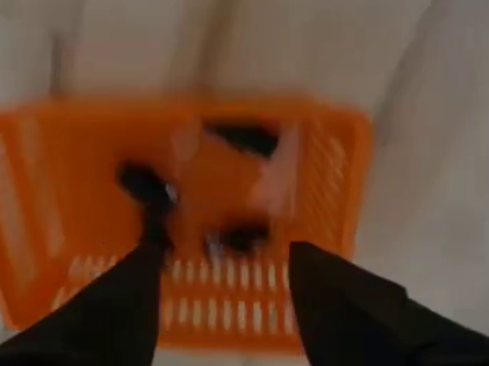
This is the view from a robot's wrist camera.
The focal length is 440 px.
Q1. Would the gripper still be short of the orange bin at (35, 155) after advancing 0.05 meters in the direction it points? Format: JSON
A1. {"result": true}

